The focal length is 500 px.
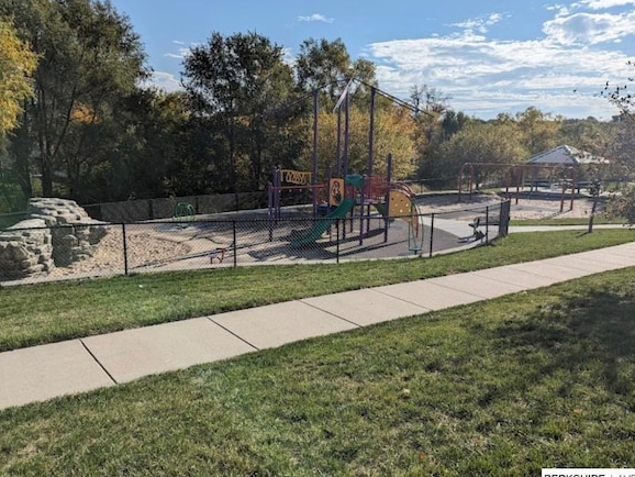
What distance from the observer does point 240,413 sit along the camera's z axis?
3843mm

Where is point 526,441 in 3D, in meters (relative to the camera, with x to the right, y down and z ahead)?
(1.43, 1.39, 3.36)

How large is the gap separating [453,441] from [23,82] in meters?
14.8

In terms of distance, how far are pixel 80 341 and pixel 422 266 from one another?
6.77 metres

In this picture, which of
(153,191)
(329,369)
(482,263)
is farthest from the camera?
(153,191)

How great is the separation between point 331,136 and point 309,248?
13425 mm

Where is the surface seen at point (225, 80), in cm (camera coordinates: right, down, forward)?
(-513, -882, 2791)

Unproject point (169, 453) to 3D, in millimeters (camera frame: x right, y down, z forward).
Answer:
(-972, 1413, 3280)

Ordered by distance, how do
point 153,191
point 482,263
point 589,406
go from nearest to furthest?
point 589,406
point 482,263
point 153,191

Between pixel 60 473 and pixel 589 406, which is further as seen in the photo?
pixel 589 406

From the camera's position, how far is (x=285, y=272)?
9.89m

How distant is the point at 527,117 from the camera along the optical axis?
6084 centimetres

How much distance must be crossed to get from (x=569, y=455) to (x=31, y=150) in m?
25.0

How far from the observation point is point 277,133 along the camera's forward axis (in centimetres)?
2881

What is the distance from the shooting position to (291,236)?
16740mm

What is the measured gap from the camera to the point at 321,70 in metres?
35.6

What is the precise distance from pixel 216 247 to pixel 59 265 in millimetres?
4211

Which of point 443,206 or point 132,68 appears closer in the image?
point 132,68

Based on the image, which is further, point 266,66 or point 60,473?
point 266,66

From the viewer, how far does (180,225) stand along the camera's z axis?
63.2 ft

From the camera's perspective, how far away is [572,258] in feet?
38.1

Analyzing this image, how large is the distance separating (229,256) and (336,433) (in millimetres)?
10436

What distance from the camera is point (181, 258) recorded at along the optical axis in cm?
1326
